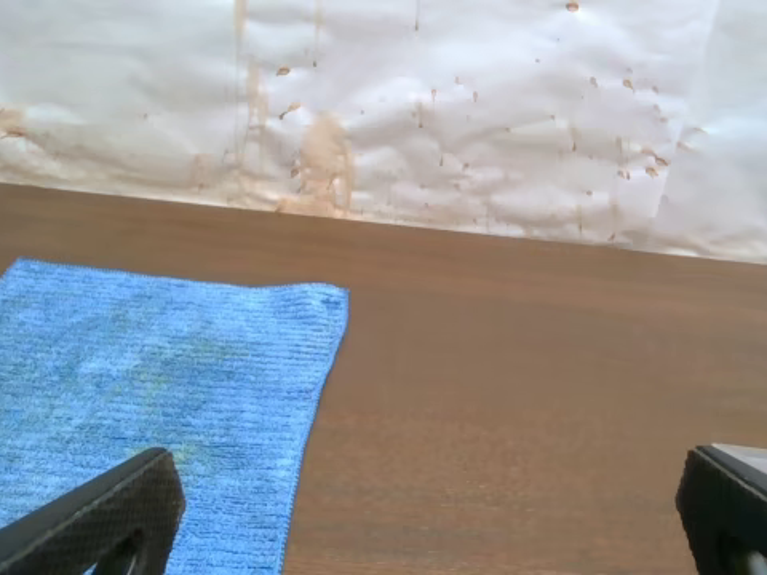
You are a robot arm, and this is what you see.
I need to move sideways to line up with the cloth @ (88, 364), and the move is 237 millimeters left.
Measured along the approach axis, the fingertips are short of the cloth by 204 millimeters.
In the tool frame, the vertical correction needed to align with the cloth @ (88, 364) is 128 millimeters down.
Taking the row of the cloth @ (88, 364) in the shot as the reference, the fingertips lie below it.
